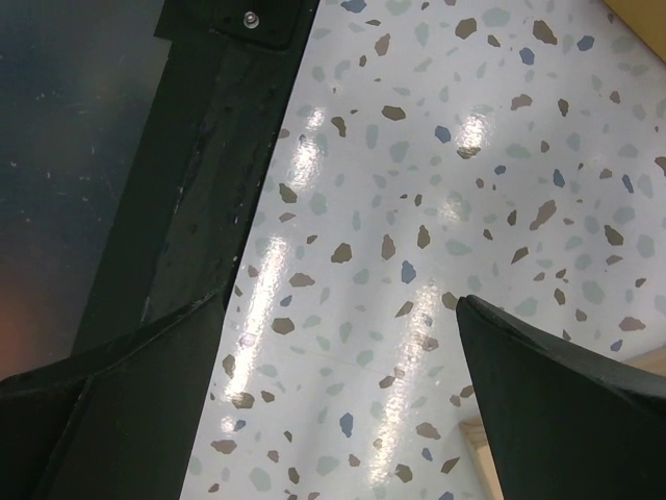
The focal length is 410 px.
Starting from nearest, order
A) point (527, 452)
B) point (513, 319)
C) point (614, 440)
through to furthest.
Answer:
point (614, 440) → point (527, 452) → point (513, 319)

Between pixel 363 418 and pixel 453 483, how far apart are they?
0.295 feet

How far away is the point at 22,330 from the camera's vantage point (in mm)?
343

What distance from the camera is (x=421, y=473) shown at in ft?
1.09

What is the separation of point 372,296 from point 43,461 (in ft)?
0.94

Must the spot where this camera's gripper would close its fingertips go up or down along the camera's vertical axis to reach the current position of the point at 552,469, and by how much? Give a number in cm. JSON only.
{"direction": "down", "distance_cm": 2.6}

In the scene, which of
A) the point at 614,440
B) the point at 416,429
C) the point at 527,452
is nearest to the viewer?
the point at 614,440

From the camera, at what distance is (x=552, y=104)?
1.134 feet

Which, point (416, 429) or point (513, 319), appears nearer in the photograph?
point (513, 319)

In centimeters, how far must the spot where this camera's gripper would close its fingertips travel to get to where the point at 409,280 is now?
20.1

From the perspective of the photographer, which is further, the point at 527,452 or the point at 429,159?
the point at 429,159

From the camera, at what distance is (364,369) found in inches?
13.34

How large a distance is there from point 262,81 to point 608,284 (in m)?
0.34

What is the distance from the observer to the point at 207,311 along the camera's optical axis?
0.13 meters

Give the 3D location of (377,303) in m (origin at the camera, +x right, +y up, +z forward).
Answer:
(0.030, -0.039, 0.341)

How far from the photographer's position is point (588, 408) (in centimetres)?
7.0

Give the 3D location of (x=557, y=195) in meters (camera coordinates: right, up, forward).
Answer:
(0.181, 0.051, 0.341)

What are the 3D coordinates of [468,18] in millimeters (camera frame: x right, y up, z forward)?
(111, 207, 352)

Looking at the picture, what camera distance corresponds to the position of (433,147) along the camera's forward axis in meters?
0.35

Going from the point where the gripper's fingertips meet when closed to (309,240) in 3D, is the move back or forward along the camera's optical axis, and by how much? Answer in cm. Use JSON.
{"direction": "forward", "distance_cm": 19.7}

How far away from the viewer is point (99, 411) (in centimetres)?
7.6

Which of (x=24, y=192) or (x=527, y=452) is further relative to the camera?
(x=24, y=192)

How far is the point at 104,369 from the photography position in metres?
0.08

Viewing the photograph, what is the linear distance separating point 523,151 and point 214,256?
0.28m

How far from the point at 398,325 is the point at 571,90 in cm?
24.9

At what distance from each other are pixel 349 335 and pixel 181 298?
0.14 m

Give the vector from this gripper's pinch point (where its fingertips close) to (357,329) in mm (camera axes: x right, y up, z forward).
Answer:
(15, -43, 191)
